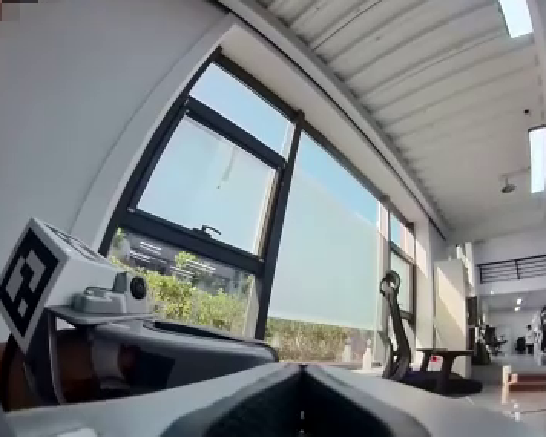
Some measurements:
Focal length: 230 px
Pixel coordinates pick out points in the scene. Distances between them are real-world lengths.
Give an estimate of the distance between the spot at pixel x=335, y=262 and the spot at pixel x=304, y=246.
1.3 ft
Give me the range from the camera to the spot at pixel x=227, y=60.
5.9 ft
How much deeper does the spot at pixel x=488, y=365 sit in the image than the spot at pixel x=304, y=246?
1.8 ft
